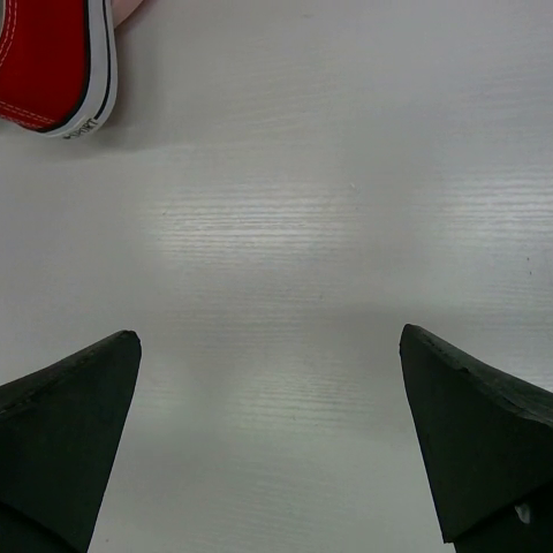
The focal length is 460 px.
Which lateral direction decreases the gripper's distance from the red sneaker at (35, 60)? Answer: left
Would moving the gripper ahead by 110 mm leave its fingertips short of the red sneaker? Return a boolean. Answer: true
